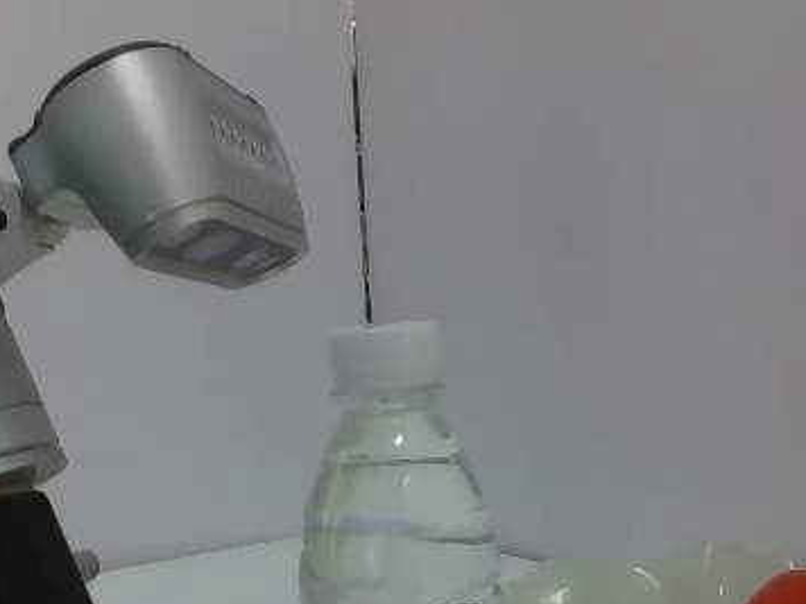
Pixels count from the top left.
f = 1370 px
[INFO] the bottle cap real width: 2 cm.
